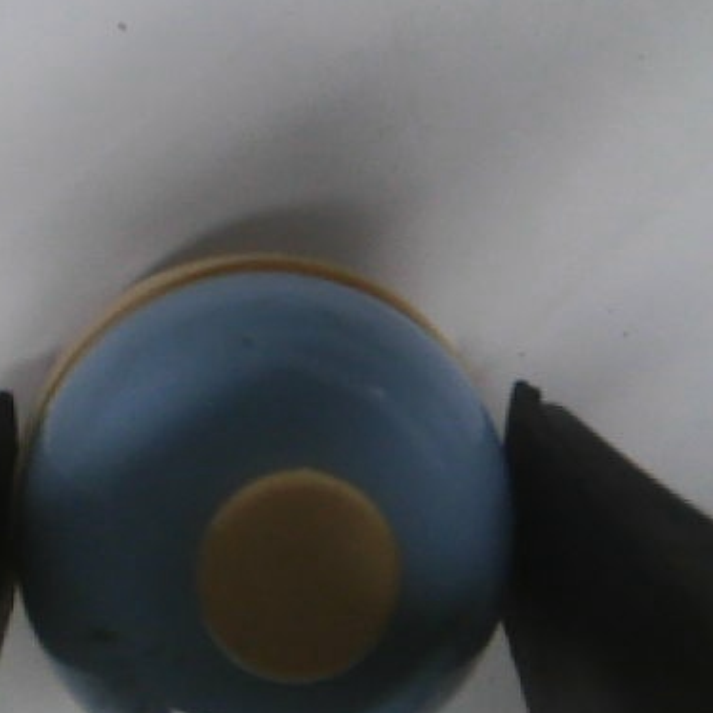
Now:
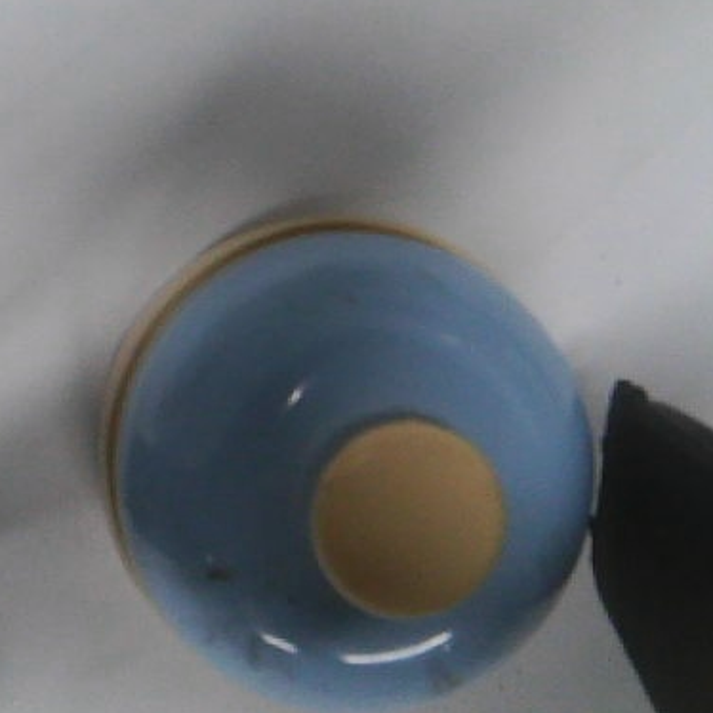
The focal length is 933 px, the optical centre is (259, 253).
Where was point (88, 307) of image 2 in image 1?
hidden
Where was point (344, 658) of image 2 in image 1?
moved
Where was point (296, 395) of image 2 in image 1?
moved
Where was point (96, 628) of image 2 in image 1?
out of view
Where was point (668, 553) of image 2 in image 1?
on the gripper
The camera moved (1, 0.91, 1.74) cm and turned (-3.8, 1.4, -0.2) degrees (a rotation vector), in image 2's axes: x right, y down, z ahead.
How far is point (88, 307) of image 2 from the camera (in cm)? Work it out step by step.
Match in image 1: hidden, so can't triangulate
Depth by eye ≈ 13.1 cm
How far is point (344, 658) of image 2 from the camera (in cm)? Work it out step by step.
Match in image 1: it moved, so can't triangulate
Depth by eye ≈ 9.8 cm
